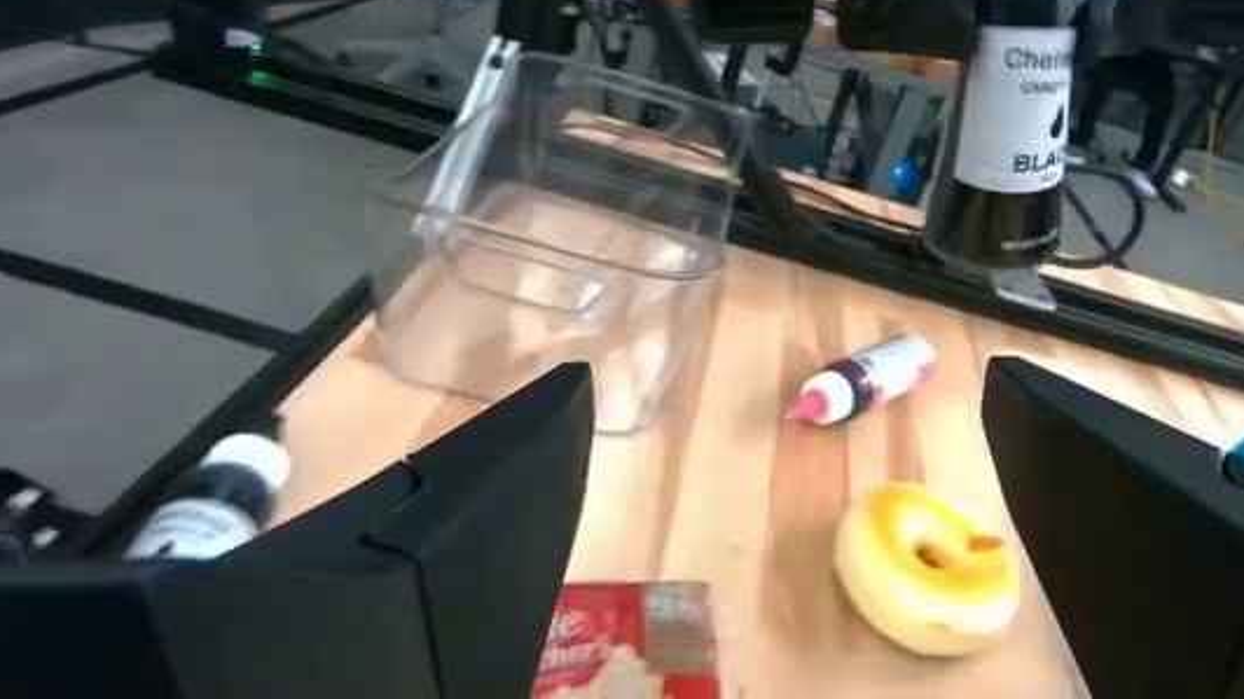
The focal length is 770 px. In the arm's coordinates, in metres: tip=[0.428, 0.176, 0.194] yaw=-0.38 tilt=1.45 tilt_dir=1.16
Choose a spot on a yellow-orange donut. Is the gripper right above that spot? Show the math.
Yellow-orange donut: at (929, 571)
Where the gripper would land: below the image
Gap right in the image ≈ 0.112 m
Gap up in the image ≈ 0.141 m
Image right, in the arm's axes = (cos(yaw), sin(yaw)) = (cos(-0.38), sin(-0.38)) = (0.929, -0.371)
Image up, in the arm's axes = (-sin(yaw), cos(yaw)) = (0.371, 0.929)
Move = gap right × image right + gap up × image up = 0.112 × (0.929, -0.371) + 0.141 × (0.371, 0.929) = (0.156, 0.089) m
Target = tip + move = (0.428, 0.176) + (0.156, 0.089) = (0.584, 0.265) m
Distance to move = √(0.156² + 0.089²) = 0.180 m
Lined up (within 0.02 m)? 0.180 ≥ 0.02, so no
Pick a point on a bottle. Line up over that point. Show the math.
Bottle: at (861, 382)
Where the gripper would land: below the image
Gap right in the image ≈ 0.099 m
Gap up in the image ≈ 0.268 m
Image right, in the arm's axes = (cos(yaw), sin(yaw)) = (cos(-0.38), sin(-0.38)) = (0.929, -0.371)
Image up, in the arm's axes = (-sin(yaw), cos(yaw)) = (0.371, 0.929)
Move = gap right × image right + gap up × image up = 0.099 × (0.929, -0.371) + 0.268 × (0.371, 0.929) = (0.191, 0.212) m
Target = tip + move = (0.428, 0.176) + (0.191, 0.212) = (0.619, 0.388) m
Distance to move = √(0.191² + 0.212²) = 0.285 m
Lined up before the move (within 0.02 m)? 0.285 ≥ 0.02, so no
